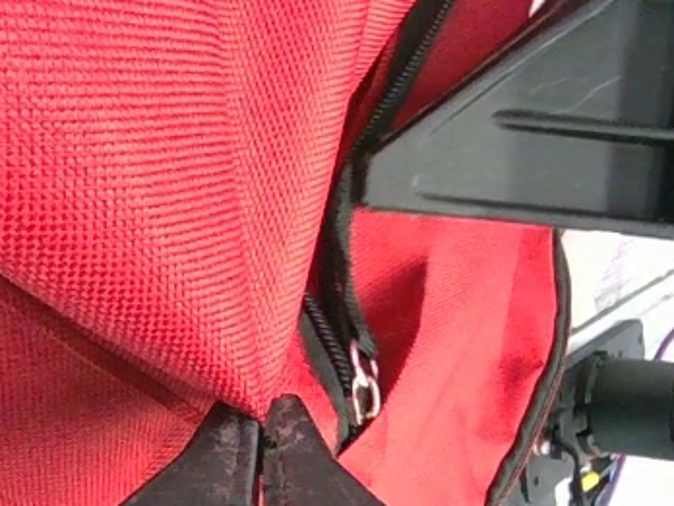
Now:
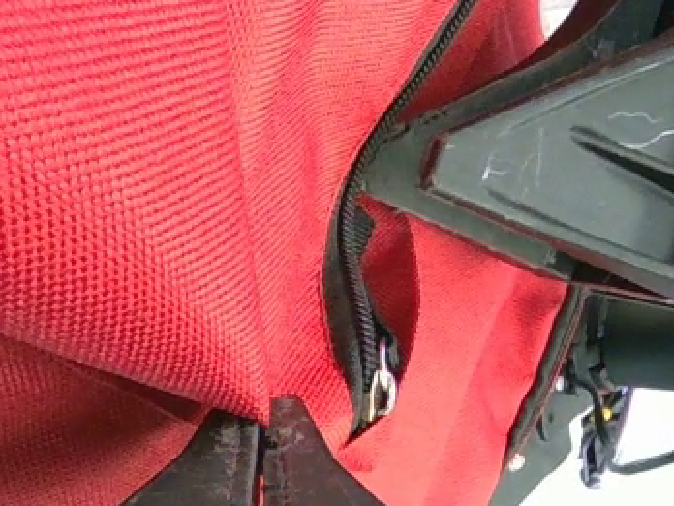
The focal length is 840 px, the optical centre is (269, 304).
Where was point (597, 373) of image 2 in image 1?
[584, 438]
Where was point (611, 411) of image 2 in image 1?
[598, 477]
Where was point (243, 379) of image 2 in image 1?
moved
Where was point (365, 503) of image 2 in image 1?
on the gripper
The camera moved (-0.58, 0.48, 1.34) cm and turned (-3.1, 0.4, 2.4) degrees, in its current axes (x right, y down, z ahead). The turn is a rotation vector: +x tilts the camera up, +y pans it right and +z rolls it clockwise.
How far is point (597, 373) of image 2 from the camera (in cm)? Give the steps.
Match in image 1: (584, 438)
Lens distortion: small
Corrected for the turn = (584, 438) rotated by (3.1, -0.4, -2.4) degrees = (580, 378)
Shift in x = 580 - 597 = -17 px
Pixels from centre = 580 - 269 = 311 px
Depth = (focal length · move right - pixels from centre · move ahead) / shift = (840 · (-0.58) - 311 · 1.34) / (-17) = (-487.2 - 416.74) / (-17) = -903.94 / (-17) = 53.2 cm
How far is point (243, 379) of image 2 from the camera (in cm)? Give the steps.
Match in image 1: it moved, so can't triangulate
Depth by eye ≈ 11.8 cm
